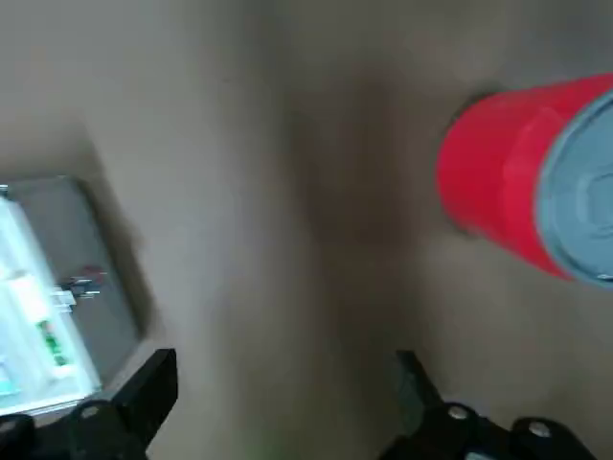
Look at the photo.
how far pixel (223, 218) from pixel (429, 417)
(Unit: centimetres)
42.0
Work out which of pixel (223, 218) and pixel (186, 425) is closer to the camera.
pixel (223, 218)
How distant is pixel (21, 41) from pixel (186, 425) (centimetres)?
55.7
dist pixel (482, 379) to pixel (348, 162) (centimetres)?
38.1
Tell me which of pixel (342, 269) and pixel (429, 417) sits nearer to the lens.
pixel (429, 417)
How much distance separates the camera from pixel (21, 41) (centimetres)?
43.4
